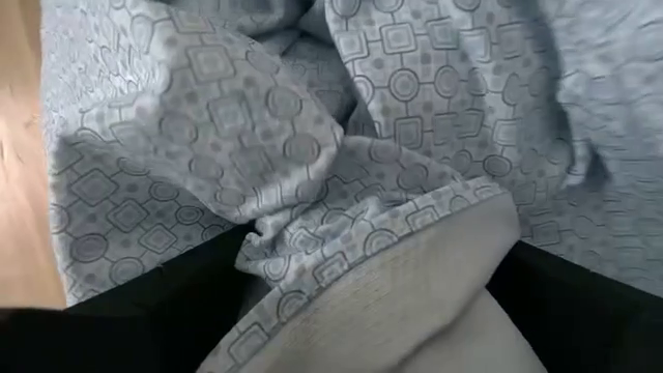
<question>What's the planar correction from the current tool axis to the grey-blue cloth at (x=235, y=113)? Measure in metres.</question>
<answer>About 0.035 m to the left and 0.045 m up.</answer>
